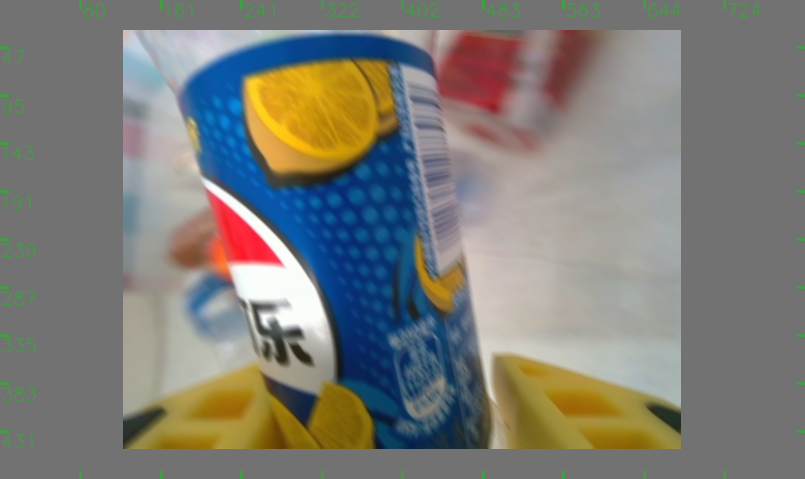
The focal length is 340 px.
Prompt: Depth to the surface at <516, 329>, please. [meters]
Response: That's 0.205 meters.

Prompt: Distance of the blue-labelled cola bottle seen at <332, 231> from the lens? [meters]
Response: It's about 0.052 meters away.

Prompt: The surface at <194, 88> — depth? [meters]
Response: Approximately 0.050 meters.

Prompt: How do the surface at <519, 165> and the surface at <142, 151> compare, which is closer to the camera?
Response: It's the surface at <519, 165>.

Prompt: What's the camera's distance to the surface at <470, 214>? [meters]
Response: Around 0.234 meters.

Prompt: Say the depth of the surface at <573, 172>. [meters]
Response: The camera is 0.197 meters from the surface at <573, 172>.

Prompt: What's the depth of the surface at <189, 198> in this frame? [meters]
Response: The camera is 0.536 meters from the surface at <189, 198>.

